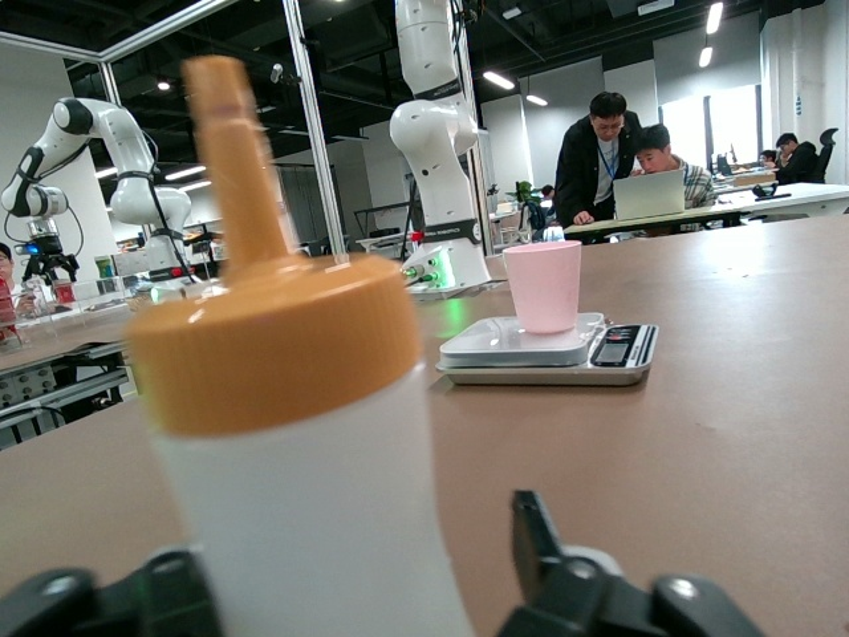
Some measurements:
Distance from the jaw tips to the pink cup at <544, 271> along the approach axis? Use a full sentence.
Answer:
The forward offset of the pink cup at <544, 271> from the gripper's fingertips along the gripper's axis is 0.324 m.
Are the gripper and the scale at <494, 352> aligned to within 0.03 m? Write 1 for yes and 0 for no.
Answer:
0
Operator check: the pink cup at <544, 271> left or right of TCP? Use a full sentence.
Answer:
With respect to the fingers, the pink cup at <544, 271> is located on the right.
From the jaws, how far left or right is the bottle at <281, 381>? Use a full sentence.
Answer:
The lateral move that lines the hand up with the bottle at <281, 381> is 0.011 m left.
What is the remaining forward travel for the fingers to reach the scale at <494, 352>? Use a full sentence.
Answer:
Ignoring sideways offset, the scale at <494, 352> is ahead of the fingertips along the gripper's pointing direction by 0.317 m.
Estimate depth: the bottle at <281, 381>. Use a full sentence.
Answer:
In camera coordinates, the bottle at <281, 381> has a depth of 0.075 m.
